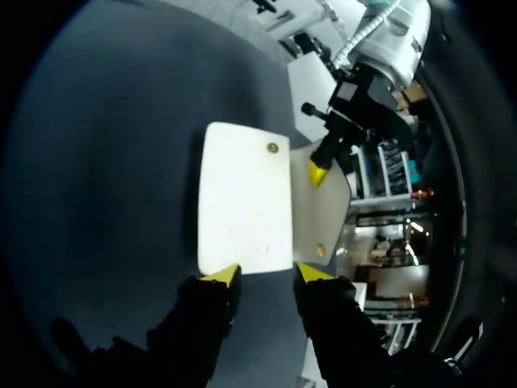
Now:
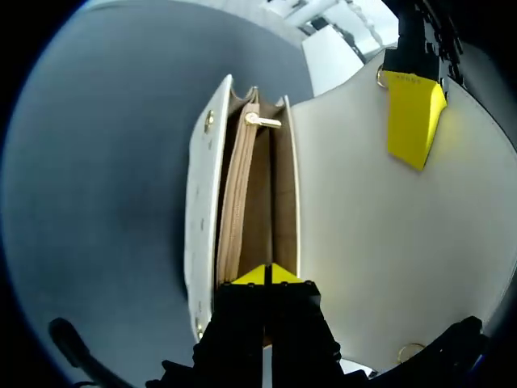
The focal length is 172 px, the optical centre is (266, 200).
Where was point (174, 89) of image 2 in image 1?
[202, 107]
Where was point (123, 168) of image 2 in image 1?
[169, 166]
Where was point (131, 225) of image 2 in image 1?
[176, 211]
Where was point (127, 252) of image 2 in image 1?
[172, 233]
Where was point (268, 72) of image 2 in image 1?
[263, 96]
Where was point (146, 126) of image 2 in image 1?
[184, 135]
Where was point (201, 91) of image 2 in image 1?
[220, 112]
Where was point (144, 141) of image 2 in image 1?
[184, 147]
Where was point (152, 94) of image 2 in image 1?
[186, 108]
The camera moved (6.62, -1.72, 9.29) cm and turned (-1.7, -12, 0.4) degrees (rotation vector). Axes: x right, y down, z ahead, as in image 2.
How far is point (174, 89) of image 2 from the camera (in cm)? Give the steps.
In image 1: (202, 107)
Lens distortion: too large to triangulate
Depth by eye ≈ 17.3 cm
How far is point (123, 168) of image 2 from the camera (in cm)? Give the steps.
In image 1: (169, 166)
Lens distortion: too large to triangulate
Depth by eye ≈ 13.5 cm
